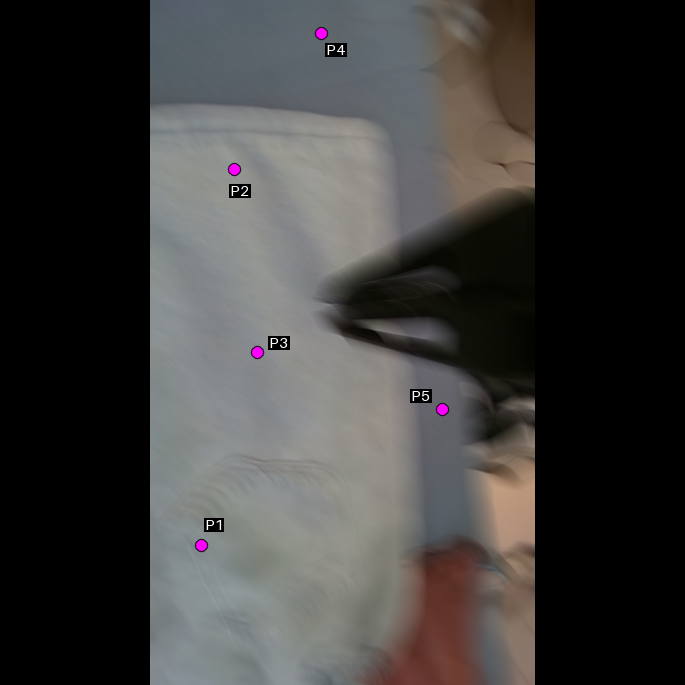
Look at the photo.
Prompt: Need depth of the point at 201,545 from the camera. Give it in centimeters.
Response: Depth: 27.7 centimeters.

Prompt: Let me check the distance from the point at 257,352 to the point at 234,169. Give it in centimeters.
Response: roughly 13.4 centimeters

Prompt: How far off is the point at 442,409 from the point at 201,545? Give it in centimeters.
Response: Straight line: 25.6 centimeters.

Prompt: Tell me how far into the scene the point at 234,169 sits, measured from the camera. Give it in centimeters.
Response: Roughly 24.0 centimeters from the viewpoint.

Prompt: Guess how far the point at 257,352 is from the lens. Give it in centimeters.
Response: The point at 257,352 sits about 27.0 centimeters away.

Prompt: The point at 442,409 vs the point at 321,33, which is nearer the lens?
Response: The point at 321,33 is nearer.

